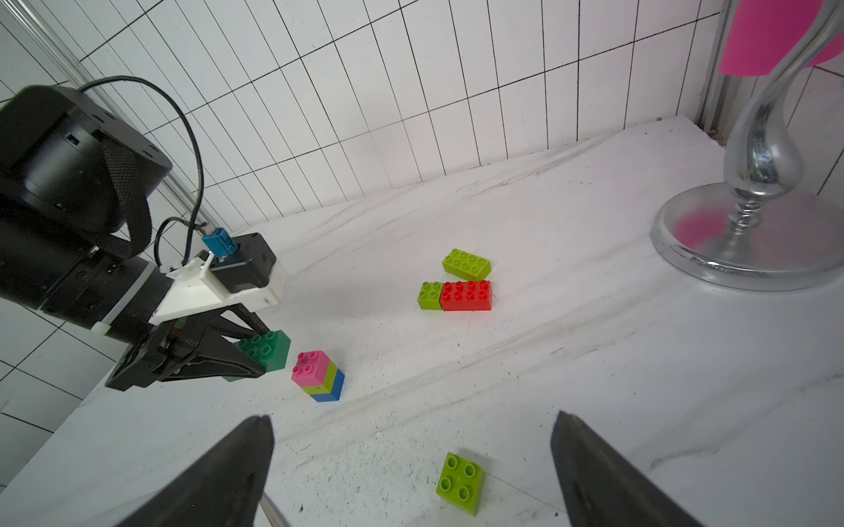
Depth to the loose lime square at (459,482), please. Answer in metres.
0.249 metres.
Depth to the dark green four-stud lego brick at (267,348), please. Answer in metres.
0.296 metres.
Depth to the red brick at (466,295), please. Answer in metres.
0.379 metres.
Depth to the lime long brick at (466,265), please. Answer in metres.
0.423 metres.
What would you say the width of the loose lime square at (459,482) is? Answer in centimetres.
Somewhere near 3.4 centimetres.
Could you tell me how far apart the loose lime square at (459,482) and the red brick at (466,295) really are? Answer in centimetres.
Best guess: 19.0 centimetres.
